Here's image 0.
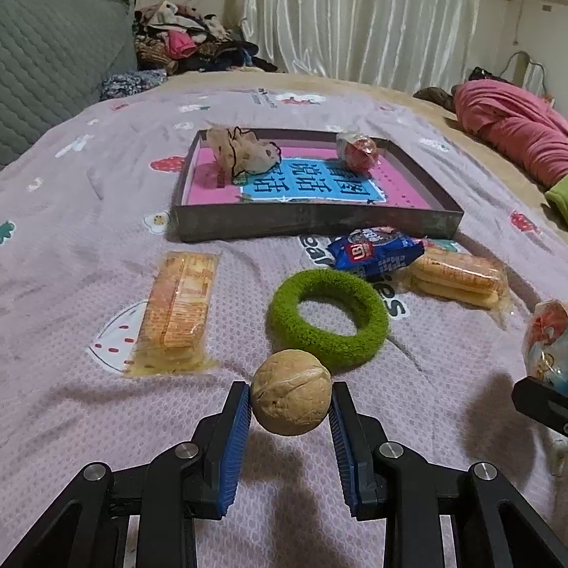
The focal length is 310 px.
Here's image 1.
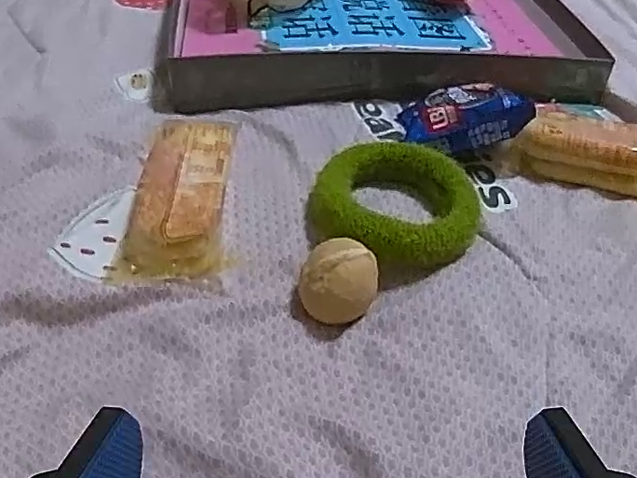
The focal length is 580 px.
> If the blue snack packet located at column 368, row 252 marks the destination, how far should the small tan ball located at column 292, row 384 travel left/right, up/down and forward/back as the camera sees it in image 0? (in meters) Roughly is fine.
right 0.06 m, up 0.07 m, forward 0.12 m
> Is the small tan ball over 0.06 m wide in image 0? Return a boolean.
false
